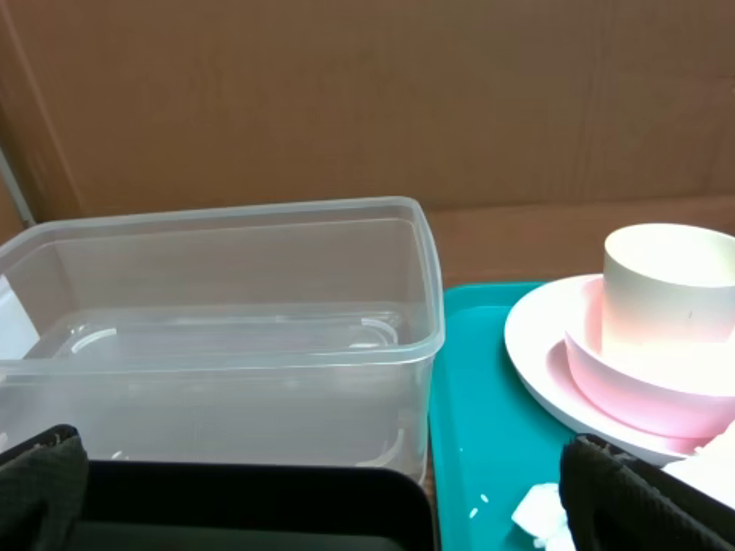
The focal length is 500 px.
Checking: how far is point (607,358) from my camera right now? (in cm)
30.8 centimeters

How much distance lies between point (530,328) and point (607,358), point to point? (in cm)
7.2 centimeters

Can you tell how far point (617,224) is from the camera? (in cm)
54.8 centimeters

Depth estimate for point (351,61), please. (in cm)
53.7 centimeters

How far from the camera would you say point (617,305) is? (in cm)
29.3 centimeters

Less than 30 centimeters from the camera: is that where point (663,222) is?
No

